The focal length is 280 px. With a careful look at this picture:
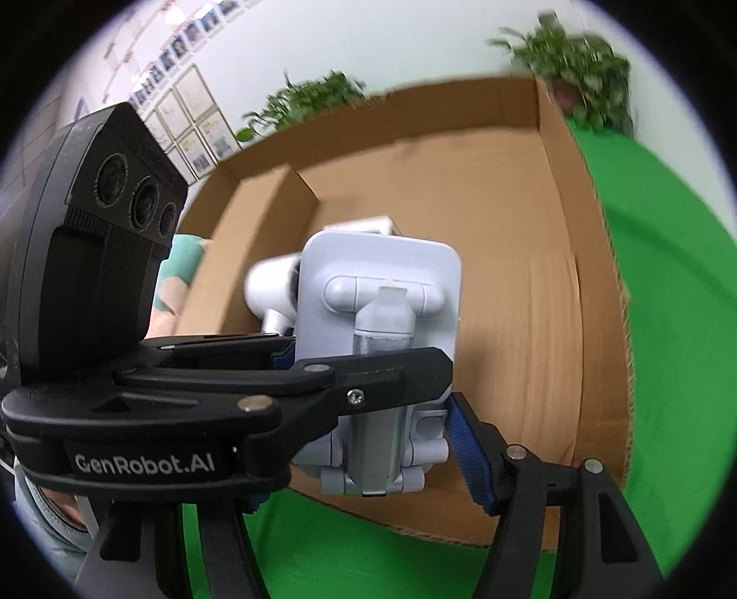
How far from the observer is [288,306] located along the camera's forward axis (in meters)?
0.200

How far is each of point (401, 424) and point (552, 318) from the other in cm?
12.6

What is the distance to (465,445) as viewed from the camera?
8.5 cm

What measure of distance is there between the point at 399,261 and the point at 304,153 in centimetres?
32.4

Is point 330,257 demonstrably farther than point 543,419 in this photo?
No

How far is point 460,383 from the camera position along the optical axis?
0.165 meters

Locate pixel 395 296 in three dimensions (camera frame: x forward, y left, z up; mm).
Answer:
(90, -8, 6)

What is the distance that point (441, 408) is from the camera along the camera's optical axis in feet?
0.350

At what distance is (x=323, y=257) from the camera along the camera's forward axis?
0.095 metres

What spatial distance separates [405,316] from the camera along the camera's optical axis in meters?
0.089

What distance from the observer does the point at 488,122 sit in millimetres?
231

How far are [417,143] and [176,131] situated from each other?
1724 mm

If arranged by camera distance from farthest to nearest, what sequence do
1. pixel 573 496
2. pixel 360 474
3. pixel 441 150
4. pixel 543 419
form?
pixel 441 150
pixel 543 419
pixel 360 474
pixel 573 496

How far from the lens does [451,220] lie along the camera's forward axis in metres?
0.213

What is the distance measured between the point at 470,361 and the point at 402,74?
42.43 inches

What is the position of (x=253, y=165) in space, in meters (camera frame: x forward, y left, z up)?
(0.363, 0.183, 0.232)

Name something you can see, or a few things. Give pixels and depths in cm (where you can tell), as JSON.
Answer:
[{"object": "stand", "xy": [378, 341], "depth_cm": 8.8}, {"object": "cardboard divider", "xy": [258, 217], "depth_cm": 23.2}, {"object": "plush toy", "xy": [178, 277], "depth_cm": 23.8}, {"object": "green cloth", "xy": [668, 286]}]

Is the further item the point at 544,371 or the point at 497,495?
the point at 544,371
